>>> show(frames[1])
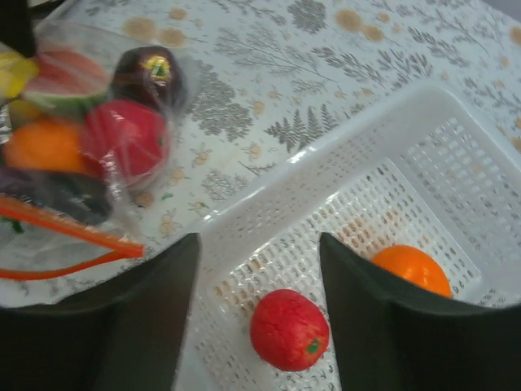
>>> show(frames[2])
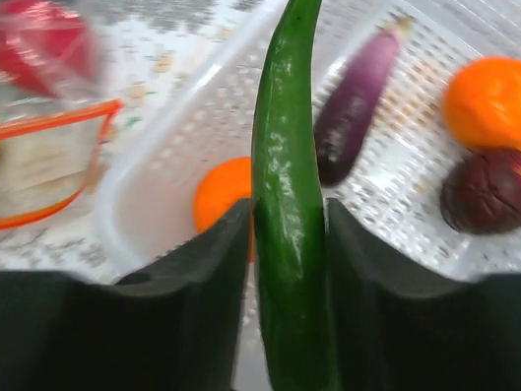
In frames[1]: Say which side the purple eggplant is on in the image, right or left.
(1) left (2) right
1
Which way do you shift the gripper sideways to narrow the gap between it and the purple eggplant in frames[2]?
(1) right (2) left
1
